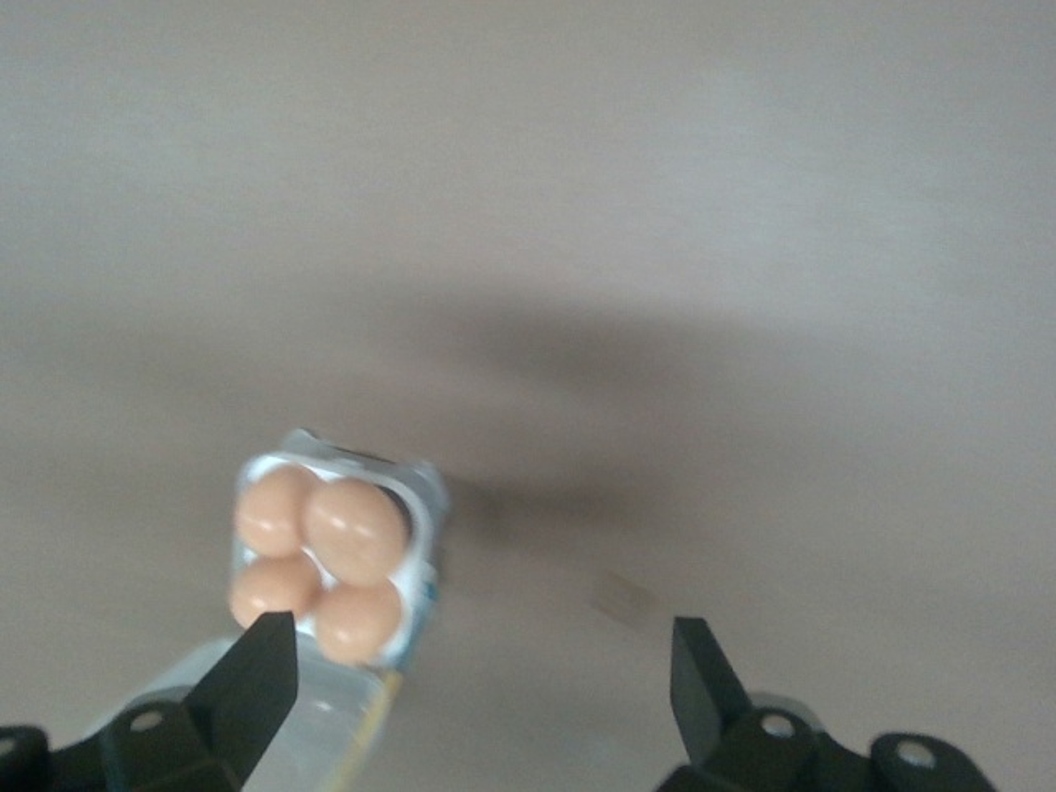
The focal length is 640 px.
The camera sees the small smooth orange-brown egg at [353, 523] at a depth of 11.3 in.
Edge to edge, the small smooth orange-brown egg at [353, 523] spans 2.0 in.
